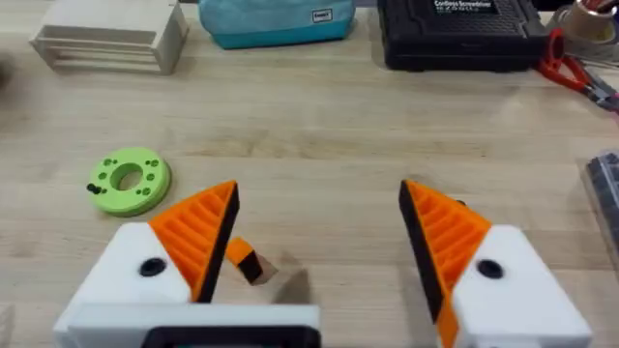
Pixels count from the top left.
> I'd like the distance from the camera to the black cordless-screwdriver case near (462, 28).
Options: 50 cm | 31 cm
50 cm
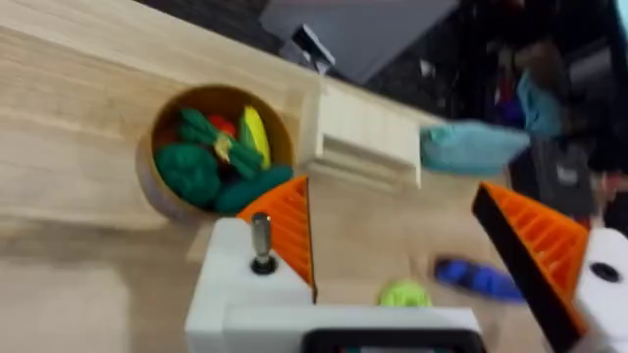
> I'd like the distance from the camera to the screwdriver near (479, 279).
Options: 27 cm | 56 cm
56 cm
